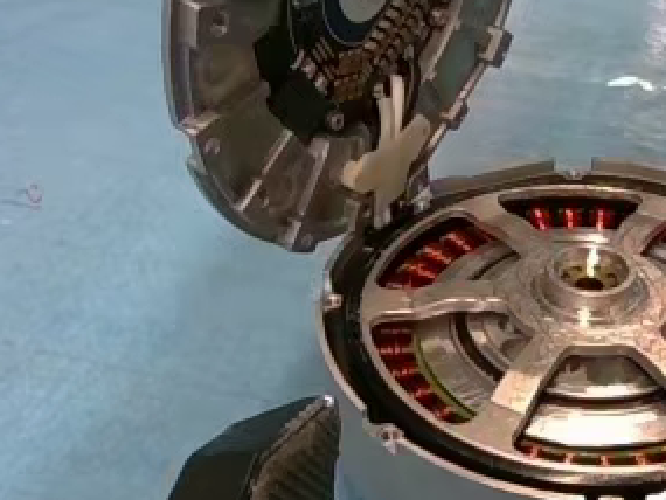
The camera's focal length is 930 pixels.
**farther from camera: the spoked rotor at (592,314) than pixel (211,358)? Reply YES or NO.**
NO

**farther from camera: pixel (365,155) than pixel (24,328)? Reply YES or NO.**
NO

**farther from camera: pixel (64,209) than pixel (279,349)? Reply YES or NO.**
YES

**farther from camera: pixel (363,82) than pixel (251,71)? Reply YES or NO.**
YES

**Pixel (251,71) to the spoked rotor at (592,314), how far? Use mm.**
68 mm

